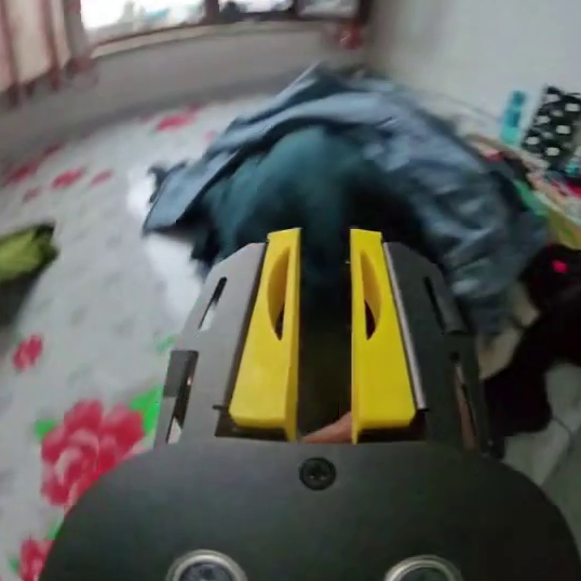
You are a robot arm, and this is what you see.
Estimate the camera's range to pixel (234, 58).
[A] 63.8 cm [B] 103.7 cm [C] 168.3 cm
[C] 168.3 cm
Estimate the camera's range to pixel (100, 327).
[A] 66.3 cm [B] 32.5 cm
[A] 66.3 cm
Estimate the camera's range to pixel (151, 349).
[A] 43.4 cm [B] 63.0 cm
[B] 63.0 cm
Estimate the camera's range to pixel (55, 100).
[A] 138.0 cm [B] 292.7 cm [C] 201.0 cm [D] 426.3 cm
[A] 138.0 cm
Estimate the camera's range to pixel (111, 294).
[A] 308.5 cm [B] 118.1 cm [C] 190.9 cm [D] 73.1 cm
[D] 73.1 cm
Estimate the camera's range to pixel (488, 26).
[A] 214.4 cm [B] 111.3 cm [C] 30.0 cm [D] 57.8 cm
[B] 111.3 cm
